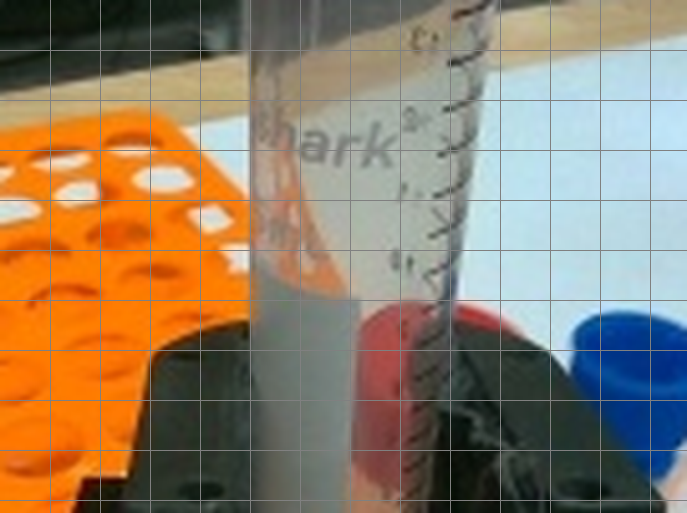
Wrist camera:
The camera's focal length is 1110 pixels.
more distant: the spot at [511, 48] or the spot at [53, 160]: The spot at [511, 48]
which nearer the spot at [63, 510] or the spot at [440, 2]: The spot at [440, 2]
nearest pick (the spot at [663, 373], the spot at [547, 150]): The spot at [663, 373]
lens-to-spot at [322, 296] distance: 3 inches
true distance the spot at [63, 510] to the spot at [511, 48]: 17 inches
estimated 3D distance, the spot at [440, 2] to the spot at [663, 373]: 3 inches
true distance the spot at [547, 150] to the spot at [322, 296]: 16 inches
